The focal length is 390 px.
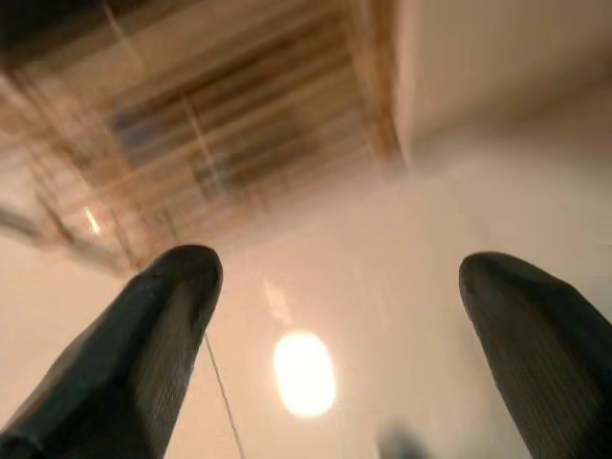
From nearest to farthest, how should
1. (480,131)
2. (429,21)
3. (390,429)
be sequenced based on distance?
(429,21), (390,429), (480,131)

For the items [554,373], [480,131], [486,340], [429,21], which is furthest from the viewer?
[480,131]

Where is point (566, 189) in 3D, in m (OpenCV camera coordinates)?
(0.550, -0.082, 0.823)

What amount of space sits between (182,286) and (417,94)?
660mm

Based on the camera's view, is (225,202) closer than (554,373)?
No

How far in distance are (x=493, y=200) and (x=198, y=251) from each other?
0.855 meters

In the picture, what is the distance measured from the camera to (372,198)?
2.782 feet

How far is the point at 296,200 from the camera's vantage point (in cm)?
87.7

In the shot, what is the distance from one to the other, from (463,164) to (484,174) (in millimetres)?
49

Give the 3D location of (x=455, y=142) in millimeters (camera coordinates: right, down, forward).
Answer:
(328, -193, 866)

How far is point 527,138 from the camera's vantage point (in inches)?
33.54

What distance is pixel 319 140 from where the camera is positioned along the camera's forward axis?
2.759 ft

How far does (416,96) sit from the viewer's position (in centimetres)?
65.9

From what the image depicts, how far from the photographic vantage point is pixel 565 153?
32.88 inches

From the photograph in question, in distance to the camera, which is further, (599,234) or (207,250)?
(599,234)

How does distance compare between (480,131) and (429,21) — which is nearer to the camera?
(429,21)

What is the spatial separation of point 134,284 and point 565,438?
0.265 ft

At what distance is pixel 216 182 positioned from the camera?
0.843 m

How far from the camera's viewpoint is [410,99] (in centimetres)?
72.3

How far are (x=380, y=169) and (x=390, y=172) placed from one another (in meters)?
0.024

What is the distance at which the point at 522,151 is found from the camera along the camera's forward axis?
0.847 m

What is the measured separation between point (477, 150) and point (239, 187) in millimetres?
538

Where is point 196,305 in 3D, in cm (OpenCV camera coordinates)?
(-2.3, 1.6, 8.1)
